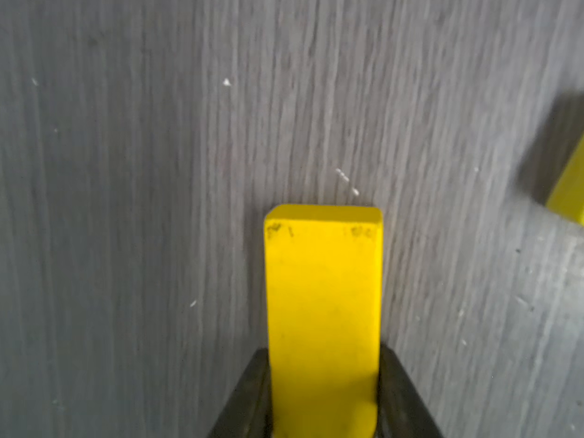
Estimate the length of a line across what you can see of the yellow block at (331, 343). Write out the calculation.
True span ≈ 2.7 cm
Opposite edges: (269, 343), (379, 343)
Span in the image = 379 − 269 = 110 px
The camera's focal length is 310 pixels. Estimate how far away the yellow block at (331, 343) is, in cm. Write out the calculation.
Depth = focal length × true span ÷ span in the image = 310 × 2.7 ÷ 110 = 7.6 cm
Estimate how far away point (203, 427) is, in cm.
10.6
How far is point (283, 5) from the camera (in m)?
0.08
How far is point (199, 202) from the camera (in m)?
0.09
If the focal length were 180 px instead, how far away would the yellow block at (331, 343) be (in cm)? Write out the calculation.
Depth = focal length × true span ÷ span in the image = 180 × 2.7 ÷ 110 = 4.4 cm
